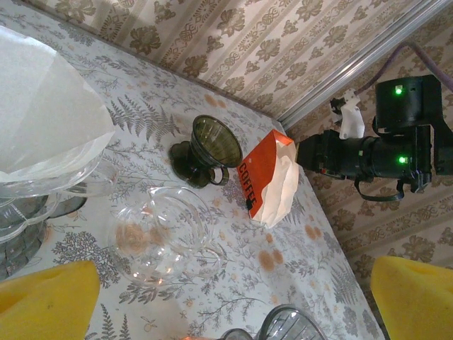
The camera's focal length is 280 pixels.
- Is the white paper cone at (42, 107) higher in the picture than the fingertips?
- Yes.
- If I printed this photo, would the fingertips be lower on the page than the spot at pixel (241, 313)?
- No.
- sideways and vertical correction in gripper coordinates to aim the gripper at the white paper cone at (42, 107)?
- Left: 130 millimeters; up: 29 millimeters.
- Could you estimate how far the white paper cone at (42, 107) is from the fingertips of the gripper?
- About 177 millimeters.
